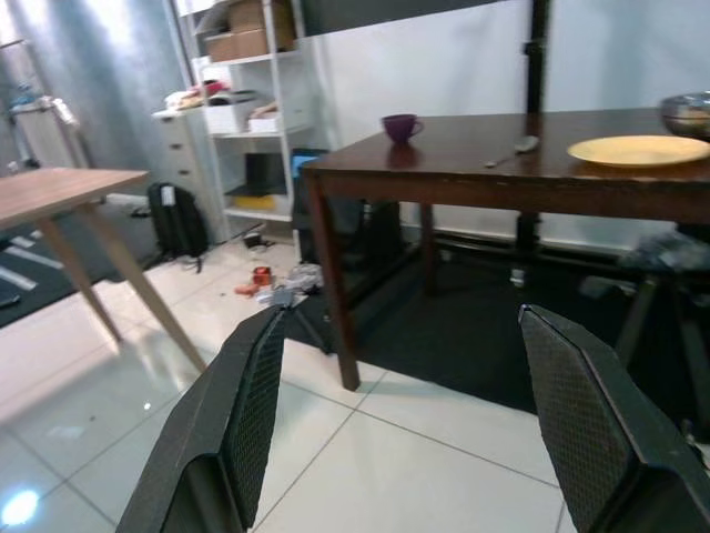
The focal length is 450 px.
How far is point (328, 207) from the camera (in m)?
1.037
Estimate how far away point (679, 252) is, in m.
1.342
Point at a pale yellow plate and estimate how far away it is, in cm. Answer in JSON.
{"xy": [635, 150], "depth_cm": 78.2}
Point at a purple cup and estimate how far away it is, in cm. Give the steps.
Position in the image: (401, 127)
Edges: (388, 135), (415, 114)
Apparent size = sqrt((415 - 388)^2 + (135 - 114)^2) = 34 px
Physical size ≈ 8.1 cm
Distance = focal length * physical size / apparent size = 450 * 8.1 / 34 = 107.2 cm
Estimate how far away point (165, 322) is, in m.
1.215
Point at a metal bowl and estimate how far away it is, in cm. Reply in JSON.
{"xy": [686, 111], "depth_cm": 81.3}
